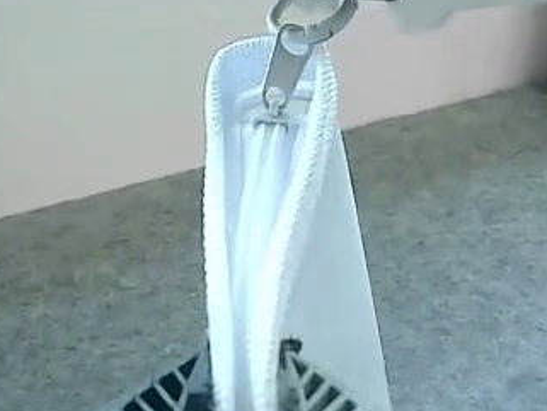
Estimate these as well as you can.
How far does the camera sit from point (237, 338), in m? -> 0.136 m
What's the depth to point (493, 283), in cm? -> 44.7 cm
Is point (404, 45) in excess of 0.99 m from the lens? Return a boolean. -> False
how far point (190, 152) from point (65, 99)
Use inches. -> 4.0 in
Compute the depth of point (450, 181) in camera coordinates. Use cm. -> 54.4 cm
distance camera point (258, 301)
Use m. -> 0.140 m
